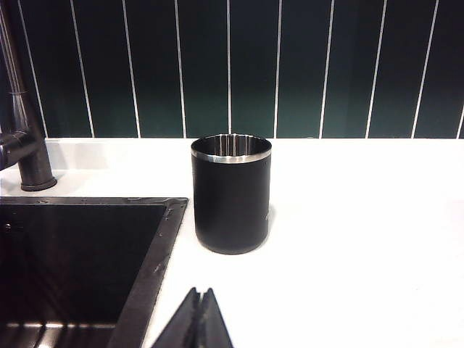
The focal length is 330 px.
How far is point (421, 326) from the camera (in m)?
0.26
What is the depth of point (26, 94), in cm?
46.4
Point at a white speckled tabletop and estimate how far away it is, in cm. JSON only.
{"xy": [362, 232], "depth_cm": 39.0}
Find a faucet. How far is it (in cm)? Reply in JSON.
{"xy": [25, 138], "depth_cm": 46.4}
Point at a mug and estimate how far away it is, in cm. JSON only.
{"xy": [230, 193], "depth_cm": 32.1}
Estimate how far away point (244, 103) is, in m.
0.54
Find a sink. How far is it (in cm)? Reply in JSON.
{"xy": [73, 262], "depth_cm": 47.0}
